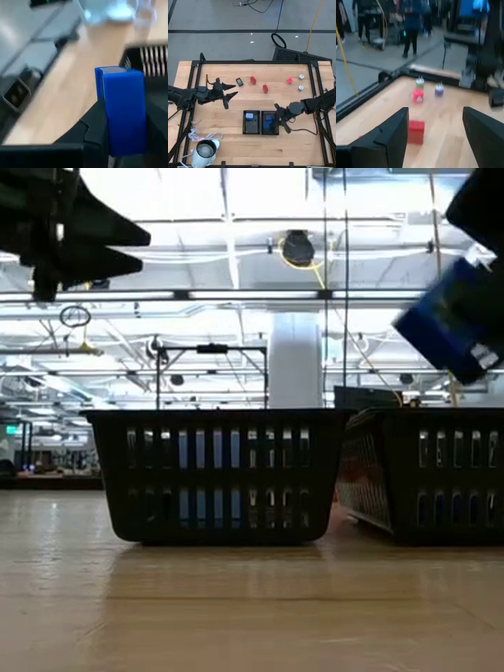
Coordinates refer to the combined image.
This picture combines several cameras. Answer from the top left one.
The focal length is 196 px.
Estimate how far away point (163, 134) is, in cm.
6.5
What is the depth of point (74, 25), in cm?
50.3
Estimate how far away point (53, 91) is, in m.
0.34
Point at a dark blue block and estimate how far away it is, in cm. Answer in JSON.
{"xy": [120, 111], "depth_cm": 7.9}
